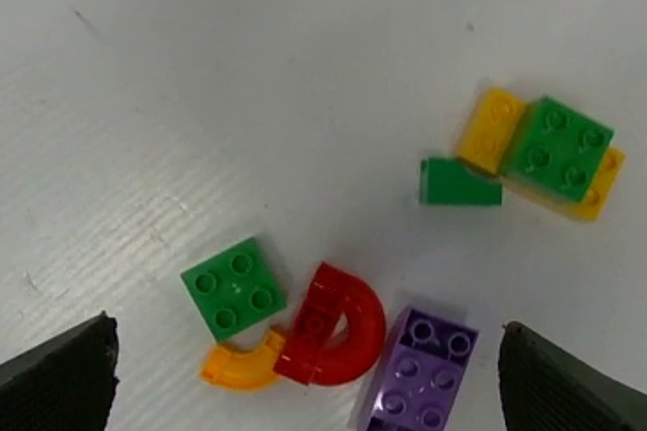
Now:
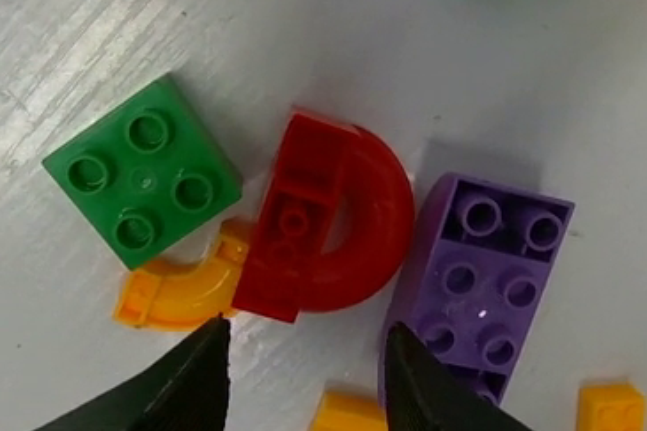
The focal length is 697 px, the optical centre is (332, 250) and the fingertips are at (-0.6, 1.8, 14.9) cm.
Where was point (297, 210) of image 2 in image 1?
[317, 317]
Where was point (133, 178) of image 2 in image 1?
[229, 288]
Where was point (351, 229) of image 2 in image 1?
[347, 335]
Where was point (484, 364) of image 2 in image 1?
[423, 428]
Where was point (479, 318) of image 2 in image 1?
[419, 394]
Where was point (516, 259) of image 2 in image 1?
[444, 361]
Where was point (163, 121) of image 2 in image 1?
[250, 258]
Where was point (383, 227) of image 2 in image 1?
[366, 334]
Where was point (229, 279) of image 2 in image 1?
[270, 359]
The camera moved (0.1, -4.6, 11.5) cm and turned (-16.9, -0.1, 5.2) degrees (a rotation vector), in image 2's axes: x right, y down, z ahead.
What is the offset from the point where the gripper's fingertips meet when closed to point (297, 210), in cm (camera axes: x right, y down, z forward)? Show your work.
Match in image 1: (317, 317)
Lens distortion: small
Corrected for the turn = (317, 317) rotated by (16.9, 0.1, -5.2) degrees = (315, 111)
Parallax in y = 111 - 210 = -99 px
Pixels from centre = 111 - 250 = -139 px
Depth = (focal length · move down - pixels from centre · move ahead) / parallax = (697 · (-4.6) - (-139) · 11.5) / (-99) = (-3206.2 - (-1598.5)) / (-99) = -1607.7 / (-99) = 16.2 cm
Right of the camera = (x - centre x) · depth / focal length = (297 - 332) · 16.2 / 697 = -0.8 cm
Down from the camera = (y - centre y) · depth / focal length = (210 - 250) · 16.2 / 697 = -0.9 cm
Offset = (right, down, depth) - fingertips = (-0.8, -0.9, 16.2) - (-0.6, 1.8, 14.9) = (-0.2, -2.7, 1.3) cm
Between the fingers? no
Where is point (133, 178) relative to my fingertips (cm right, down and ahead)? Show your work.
Match in image 1: (229, 288)
Lens distortion: small
Corrected for the turn = (229, 288) rotated by (16.9, 0.1, -5.2) degrees = (222, 89)
Parallax in x = 222 - 133 = 89 px
Pixels from centre = 222 - 332 = -110 px
Depth = (focal length · move right - pixels from centre · move ahead) / parallax = (697 · 0.1 - (-110) · 11.5) / 89 = (69.7 - (-1265)) / 89 = 1334.7 / 89 = 15.0 cm
Right of the camera = (x - centre x) · depth / focal length = (133 - 332) · 15.0 / 697 = -4.3 cm
Down from the camera = (y - centre y) · depth / focal length = (178 - 250) · 15.0 / 697 = -1.5 cm
Offset = (right, down, depth) - fingertips = (-4.3, -1.5, 15.0) - (-0.6, 1.8, 14.9) = (-3.7, -3.3, 0.1) cm
Between the fingers? no
